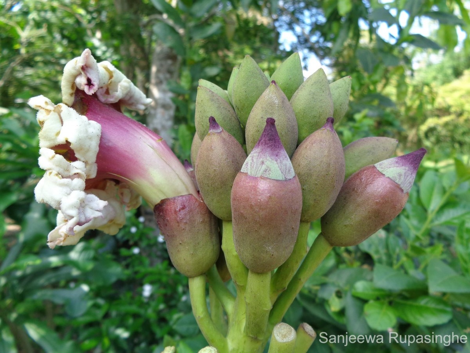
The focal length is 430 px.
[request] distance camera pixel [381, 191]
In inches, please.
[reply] 5.7 inches
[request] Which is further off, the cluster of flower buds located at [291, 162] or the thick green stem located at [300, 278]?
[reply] the thick green stem
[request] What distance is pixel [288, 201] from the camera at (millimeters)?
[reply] 132 millimeters
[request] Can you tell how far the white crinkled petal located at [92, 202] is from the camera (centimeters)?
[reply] 15.3 centimeters
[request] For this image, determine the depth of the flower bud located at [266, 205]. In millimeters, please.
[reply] 130 millimeters
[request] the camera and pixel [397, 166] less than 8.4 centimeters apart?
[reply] no
